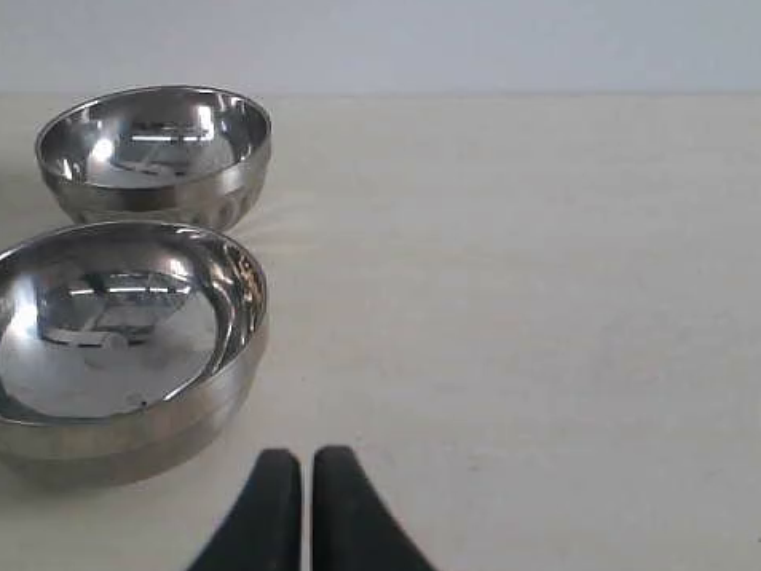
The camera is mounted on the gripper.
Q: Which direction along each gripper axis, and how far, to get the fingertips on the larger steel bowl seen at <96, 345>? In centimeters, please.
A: left by 10.3, down by 8.8, forward by 25.4
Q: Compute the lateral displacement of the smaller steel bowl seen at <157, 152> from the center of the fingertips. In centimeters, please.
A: left by 9.2
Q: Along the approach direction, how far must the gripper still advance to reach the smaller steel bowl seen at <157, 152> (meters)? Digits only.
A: 0.392
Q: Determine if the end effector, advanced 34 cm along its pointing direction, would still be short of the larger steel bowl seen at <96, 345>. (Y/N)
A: N
